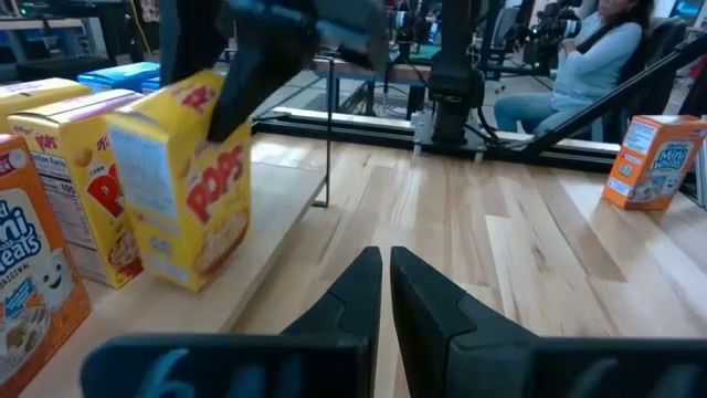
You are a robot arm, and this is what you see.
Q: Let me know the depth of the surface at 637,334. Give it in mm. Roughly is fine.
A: 303 mm.
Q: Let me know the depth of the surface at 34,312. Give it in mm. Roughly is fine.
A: 193 mm.
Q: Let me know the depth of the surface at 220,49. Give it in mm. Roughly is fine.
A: 246 mm.
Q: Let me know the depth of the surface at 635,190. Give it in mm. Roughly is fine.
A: 484 mm.
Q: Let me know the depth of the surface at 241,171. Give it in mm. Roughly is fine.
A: 267 mm.
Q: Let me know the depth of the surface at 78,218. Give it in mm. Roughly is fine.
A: 228 mm.
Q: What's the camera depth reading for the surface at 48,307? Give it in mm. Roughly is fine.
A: 201 mm.
